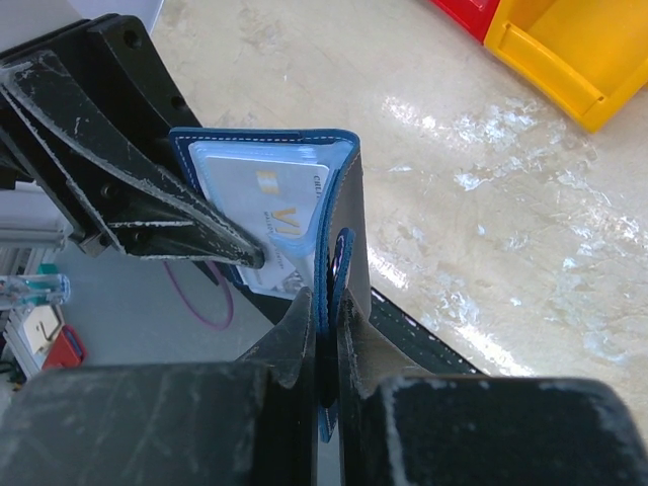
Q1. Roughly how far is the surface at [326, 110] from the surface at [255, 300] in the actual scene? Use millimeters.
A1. That's roughly 239 millimeters.

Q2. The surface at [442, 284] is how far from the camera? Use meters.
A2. Depth: 0.383 meters.

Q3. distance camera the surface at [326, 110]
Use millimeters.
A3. The surface at [326, 110] sits about 450 millimeters away.

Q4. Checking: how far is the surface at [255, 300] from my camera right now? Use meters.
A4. Roughly 0.490 meters.

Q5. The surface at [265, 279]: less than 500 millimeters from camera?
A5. Yes.

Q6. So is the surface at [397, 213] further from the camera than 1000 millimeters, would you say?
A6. No.

